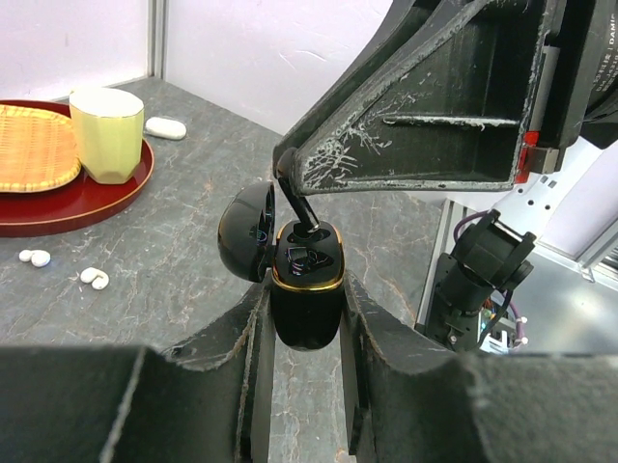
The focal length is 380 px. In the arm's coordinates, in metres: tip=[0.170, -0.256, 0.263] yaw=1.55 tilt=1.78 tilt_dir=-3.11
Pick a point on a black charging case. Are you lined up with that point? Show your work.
Black charging case: at (307, 309)
Where the gripper would land, going straight down: (310, 280)
Gap right in the image ≈ -0.004 m
Gap up in the image ≈ -0.027 m
Image right, in the arm's axes = (cos(yaw), sin(yaw)) = (cos(1.55), sin(1.55)) = (0.021, 1.000)
Image up, in the arm's axes = (-sin(yaw), cos(yaw)) = (-1.000, 0.021)
Move = gap right · image right + gap up · image up = -0.004 · (0.021, 1.000) + (-0.027) · (-1.000, 0.021) = (0.027, -0.005) m
Goal = tip + move = (0.170, -0.256) + (0.027, -0.005) = (0.197, -0.261) m
Length of the move = √(0.027² + (-0.005)²) = 0.027 m
Lined up (within 0.02 m)? 0.027 ≥ 0.02, so no
